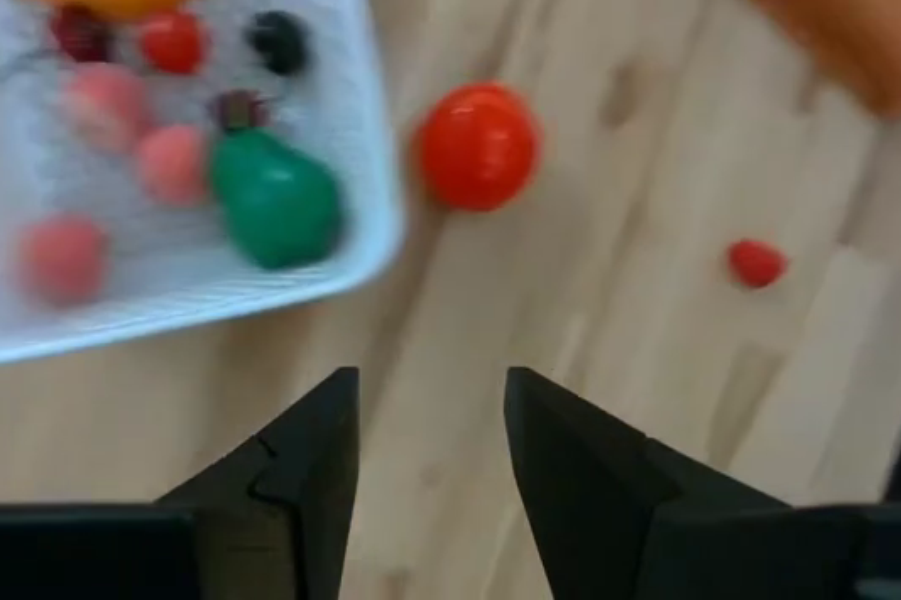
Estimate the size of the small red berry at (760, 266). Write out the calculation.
Physical size ≈ 2.8 cm
Opposite edges: (736, 242), (775, 280)
Size in the image = √((775 − 736)² + (280 − 242)²) = 54 px
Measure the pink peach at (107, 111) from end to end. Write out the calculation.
Physical size ≈ 3.4 cm
Opposite edges: (107, 63), (107, 149)
Size in the image = 149 − 63 = 86 px
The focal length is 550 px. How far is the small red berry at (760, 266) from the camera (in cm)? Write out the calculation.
Distance = focal length × physical size ÷ size in the image = 550 × 2.8 ÷ 54 = 28.5 cm
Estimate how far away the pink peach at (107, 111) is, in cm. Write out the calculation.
Distance = focal length × physical size ÷ size in the image = 550 × 3.4 ÷ 86 = 21.7 cm
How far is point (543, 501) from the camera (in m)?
0.09
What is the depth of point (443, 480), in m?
0.28
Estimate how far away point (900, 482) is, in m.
0.34
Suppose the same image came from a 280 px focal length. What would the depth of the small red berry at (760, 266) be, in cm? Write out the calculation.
Distance = focal length × physical size ÷ size in the image = 280 × 2.8 ÷ 54 = 14.5 cm
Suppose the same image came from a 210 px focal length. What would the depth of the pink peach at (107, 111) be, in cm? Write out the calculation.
Distance = focal length × physical size ÷ size in the image = 210 × 3.4 ÷ 86 = 8.3 cm
